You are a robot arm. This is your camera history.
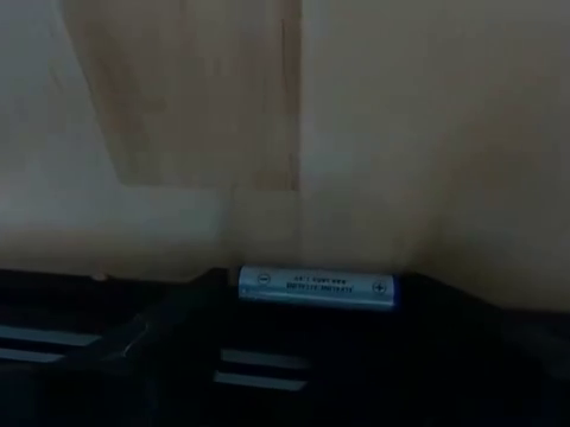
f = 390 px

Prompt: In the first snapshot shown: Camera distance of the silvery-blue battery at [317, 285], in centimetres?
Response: 9 centimeters

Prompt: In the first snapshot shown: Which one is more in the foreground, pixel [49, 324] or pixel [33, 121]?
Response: pixel [33, 121]

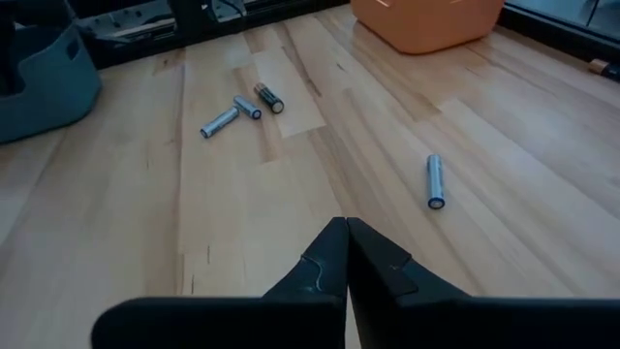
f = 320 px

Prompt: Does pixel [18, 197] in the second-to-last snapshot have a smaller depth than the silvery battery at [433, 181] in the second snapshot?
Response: yep

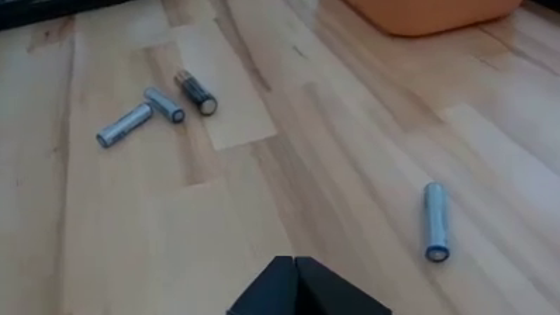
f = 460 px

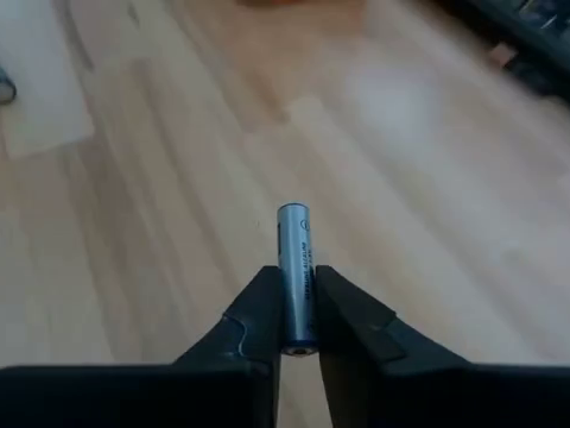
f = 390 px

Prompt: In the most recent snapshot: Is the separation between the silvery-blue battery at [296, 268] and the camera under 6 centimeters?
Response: nope

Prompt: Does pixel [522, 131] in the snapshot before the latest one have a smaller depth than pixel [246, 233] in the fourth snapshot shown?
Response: nope

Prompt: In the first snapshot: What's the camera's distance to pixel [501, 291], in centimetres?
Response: 10 centimeters

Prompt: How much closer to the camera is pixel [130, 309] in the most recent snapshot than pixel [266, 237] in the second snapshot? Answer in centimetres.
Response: 6 centimeters

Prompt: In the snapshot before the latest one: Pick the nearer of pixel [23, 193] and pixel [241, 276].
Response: pixel [241, 276]

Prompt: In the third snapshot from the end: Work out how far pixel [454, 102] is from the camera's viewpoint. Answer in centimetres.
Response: 28 centimeters

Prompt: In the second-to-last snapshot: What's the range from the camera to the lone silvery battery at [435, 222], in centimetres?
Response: 21 centimeters

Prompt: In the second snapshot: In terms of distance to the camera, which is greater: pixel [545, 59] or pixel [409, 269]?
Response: pixel [545, 59]

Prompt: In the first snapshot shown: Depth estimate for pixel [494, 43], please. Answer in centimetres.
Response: 6 centimeters

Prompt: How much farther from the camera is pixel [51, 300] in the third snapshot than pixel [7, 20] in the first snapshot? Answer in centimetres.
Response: 13 centimeters

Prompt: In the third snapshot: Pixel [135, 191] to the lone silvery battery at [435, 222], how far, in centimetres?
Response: 16 centimeters

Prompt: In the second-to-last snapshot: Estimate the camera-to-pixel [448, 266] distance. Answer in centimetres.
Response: 20 centimeters

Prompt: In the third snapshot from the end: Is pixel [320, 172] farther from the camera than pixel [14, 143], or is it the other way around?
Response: pixel [14, 143]

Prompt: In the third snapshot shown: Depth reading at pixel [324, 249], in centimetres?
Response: 22 centimeters

